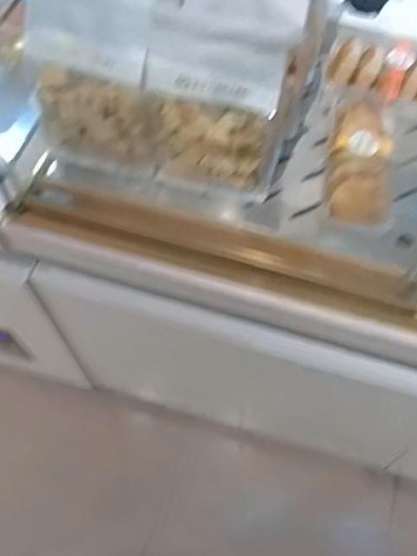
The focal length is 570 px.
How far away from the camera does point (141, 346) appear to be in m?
1.385

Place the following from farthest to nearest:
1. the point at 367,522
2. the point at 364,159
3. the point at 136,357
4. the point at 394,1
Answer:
1. the point at 136,357
2. the point at 367,522
3. the point at 394,1
4. the point at 364,159

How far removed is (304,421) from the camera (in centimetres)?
126.4

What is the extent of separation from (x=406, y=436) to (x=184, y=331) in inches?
22.23

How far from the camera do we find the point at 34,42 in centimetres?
62.8

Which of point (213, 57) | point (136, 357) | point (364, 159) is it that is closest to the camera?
point (213, 57)

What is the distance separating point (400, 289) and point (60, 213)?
16.32 inches

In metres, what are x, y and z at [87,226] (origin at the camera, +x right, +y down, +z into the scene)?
(-0.145, -0.062, 0.718)

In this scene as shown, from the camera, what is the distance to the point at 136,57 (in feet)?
1.925

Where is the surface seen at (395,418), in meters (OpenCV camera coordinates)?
(0.421, 0.316, 1.227)

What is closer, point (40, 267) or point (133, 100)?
point (133, 100)

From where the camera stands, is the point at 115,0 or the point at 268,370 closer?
the point at 115,0

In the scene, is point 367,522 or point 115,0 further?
point 367,522

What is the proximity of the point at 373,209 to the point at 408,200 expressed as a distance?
82 mm

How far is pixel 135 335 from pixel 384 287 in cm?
86.5

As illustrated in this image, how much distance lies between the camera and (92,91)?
0.637 metres

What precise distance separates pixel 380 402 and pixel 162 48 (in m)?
0.938

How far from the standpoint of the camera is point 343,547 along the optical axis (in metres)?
1.225

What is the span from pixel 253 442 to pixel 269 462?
6.0cm

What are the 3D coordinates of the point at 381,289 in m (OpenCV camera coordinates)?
(0.198, 0.014, 0.626)

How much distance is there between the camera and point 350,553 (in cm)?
121.6

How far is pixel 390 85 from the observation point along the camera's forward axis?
2.348 ft

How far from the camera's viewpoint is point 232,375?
1.301m
